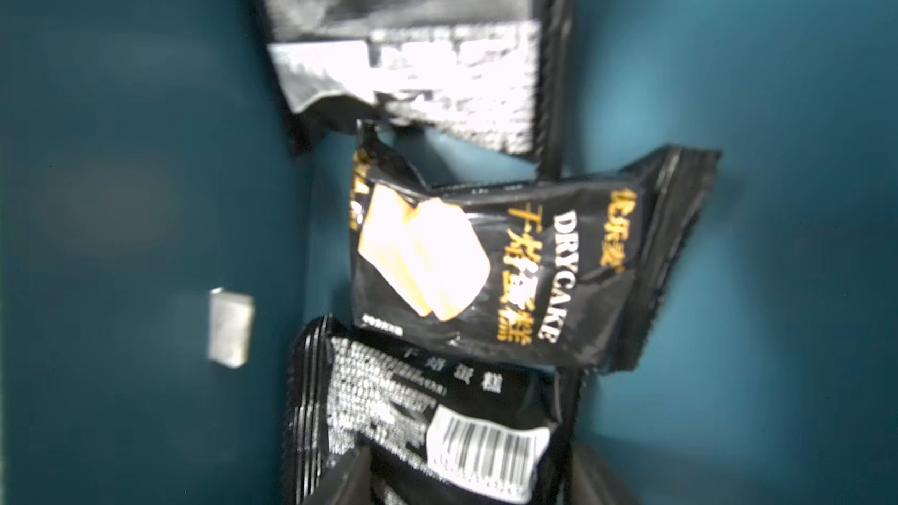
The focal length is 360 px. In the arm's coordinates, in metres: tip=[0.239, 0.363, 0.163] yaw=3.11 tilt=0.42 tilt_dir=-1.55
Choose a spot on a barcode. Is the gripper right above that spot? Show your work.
Barcode: pixel (480, 454)
Spot straight below the gripper: (462, 471)
Gap right in the image ≈ 0.005 m
Gap up in the image ≈ 0.010 m
Image right, in the arm's axes = (cos(yaw), sin(yaw)) = (cos(3.11), sin(3.11)) = (-1.000, 0.032)
Image up, in the arm's axes = (-sin(yaw), cos(yaw)) = (-0.032, -1.000)
Move = gap right * image right + gap up * image up = 0.005 * (-1.000, 0.032) + 0.010 * (-0.032, -1.000) = (-0.005, -0.010) m
New position = tip + move = (0.239, 0.363) + (-0.005, -0.010) = (0.234, 0.353) m
Length of the move = sqrt((-0.005)^2 + (-0.010)^2) = 0.011 m
Lined up (within 0.02 m)? 0.011 < 0.02, so yes
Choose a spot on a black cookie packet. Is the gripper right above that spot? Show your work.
Black cookie packet: pixel (523, 274)
Spot straight below the gripper: (462, 471)
Gap right in the image ≈ 0.013 m
Gap up in the image ≈ 0.049 m
Image right, in the arm's axes = (cos(yaw), sin(yaw)) = (cos(3.11), sin(3.11)) = (-1.000, 0.032)
Image up, in the arm's axes = (-sin(yaw), cos(yaw)) = (-0.032, -1.000)
Move = gap right * image right + gap up * image up = 0.013 * (-1.000, 0.032) + 0.049 * (-0.032, -1.000) = (-0.015, -0.049) m
New position = tip + move = (0.239, 0.363) + (-0.015, -0.049) = (0.224, 0.314) m
Length of the move = sqrt((-0.015)^2 + (-0.049)^2) = 0.051 m
Lined up (within 0.02 m)? 0.051 >= 0.02, so no
